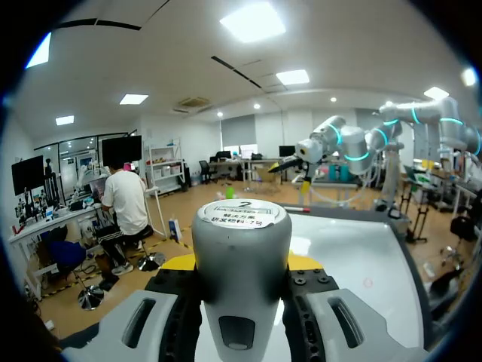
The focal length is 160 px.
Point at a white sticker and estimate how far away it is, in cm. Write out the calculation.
Pixel: (236, 216)
Edges: (206, 216), (274, 216)
Size in pixels = 274 - 206 = 68 px
Real size ≈ 3.2 cm
Depth = focal length * real size / size in pixels = 160 * 3.2 / 68 = 7.5 cm
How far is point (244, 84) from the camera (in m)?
3.069
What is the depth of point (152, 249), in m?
1.698
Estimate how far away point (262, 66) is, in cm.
226.4
